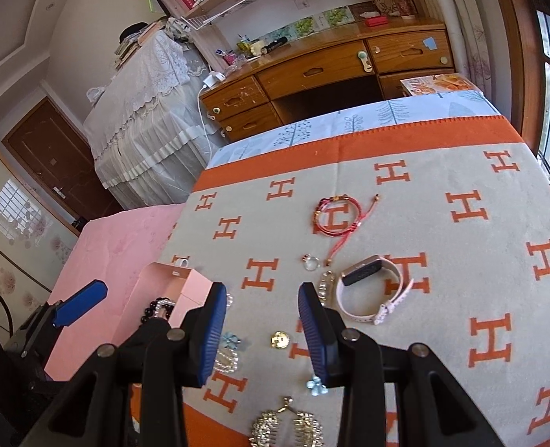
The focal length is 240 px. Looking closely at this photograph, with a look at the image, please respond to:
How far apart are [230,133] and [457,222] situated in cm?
121.4

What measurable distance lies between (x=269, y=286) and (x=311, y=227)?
0.090m

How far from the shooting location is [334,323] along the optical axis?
87 millimetres

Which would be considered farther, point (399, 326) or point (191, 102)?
point (191, 102)

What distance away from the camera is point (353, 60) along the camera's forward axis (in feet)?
2.410

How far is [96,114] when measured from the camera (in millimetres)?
1494

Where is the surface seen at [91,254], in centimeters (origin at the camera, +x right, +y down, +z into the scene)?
(-103.5, 17.2, 106.8)

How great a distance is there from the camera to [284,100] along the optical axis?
40.76 inches

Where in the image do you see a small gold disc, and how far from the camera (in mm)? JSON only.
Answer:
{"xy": [280, 339], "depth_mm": 226}

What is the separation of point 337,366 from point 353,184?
0.280m

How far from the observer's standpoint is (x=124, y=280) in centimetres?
70.7

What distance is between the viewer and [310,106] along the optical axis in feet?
3.475

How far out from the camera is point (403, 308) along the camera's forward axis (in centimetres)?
19.1

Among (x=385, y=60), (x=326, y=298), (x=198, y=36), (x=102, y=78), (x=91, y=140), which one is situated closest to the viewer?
(x=326, y=298)

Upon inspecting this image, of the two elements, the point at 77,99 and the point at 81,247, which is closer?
the point at 81,247

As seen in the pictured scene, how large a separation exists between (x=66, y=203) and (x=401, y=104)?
11.264 ft

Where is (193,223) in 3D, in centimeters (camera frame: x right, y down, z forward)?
(-15.6, 0.0, 44.4)

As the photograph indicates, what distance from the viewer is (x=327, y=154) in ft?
1.249
